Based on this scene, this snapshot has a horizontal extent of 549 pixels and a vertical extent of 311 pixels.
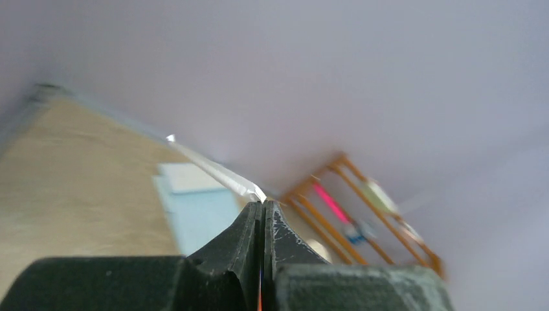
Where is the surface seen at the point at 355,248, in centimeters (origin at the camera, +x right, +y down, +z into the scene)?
(26.7, 31.2, 96.0)

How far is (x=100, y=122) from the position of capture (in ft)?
2.37

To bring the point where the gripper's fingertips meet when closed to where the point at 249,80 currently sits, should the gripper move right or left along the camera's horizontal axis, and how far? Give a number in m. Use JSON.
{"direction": "left", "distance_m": 0.066}

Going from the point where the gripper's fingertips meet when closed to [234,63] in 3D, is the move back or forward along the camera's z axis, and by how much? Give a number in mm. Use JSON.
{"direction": "forward", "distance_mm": 520}

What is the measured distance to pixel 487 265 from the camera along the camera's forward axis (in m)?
0.78

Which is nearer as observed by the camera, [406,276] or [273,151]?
[406,276]

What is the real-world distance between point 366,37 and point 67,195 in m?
0.74

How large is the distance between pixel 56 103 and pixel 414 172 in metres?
1.10

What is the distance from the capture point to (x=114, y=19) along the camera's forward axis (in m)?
0.58

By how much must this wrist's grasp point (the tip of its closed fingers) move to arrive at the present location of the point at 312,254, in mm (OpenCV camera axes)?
(17, 2, -71)

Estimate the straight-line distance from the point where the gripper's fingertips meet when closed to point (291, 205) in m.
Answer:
0.90

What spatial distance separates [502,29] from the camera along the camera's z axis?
634 millimetres

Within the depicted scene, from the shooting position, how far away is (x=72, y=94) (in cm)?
70.1

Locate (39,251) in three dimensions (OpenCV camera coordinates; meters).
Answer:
(-0.441, 0.171, 0.507)

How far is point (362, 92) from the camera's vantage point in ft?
2.46

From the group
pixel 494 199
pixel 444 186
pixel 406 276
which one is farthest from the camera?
pixel 444 186

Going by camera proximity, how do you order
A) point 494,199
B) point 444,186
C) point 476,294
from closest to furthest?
1. point 476,294
2. point 494,199
3. point 444,186

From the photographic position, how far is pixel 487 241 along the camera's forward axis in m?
0.80

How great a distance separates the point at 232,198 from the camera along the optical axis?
2.787 feet

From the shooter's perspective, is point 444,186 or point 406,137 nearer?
point 406,137

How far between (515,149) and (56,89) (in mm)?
1299

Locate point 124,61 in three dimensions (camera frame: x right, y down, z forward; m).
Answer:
(-0.364, -0.227, 0.651)

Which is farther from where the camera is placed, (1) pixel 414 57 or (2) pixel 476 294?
(2) pixel 476 294

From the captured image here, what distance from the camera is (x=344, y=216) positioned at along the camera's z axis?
912 millimetres

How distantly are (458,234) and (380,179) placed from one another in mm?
295

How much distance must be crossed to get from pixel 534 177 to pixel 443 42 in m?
0.48

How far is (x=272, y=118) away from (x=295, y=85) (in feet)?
0.40
